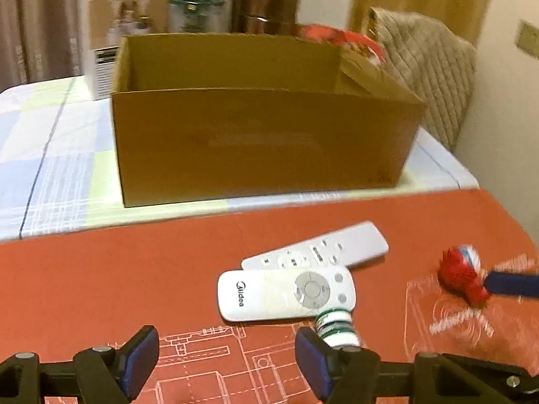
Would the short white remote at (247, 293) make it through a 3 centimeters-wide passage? No.
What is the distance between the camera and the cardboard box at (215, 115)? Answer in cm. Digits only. 29.7
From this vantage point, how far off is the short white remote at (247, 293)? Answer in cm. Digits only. 27.4
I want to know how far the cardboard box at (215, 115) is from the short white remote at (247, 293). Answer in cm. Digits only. 15.7
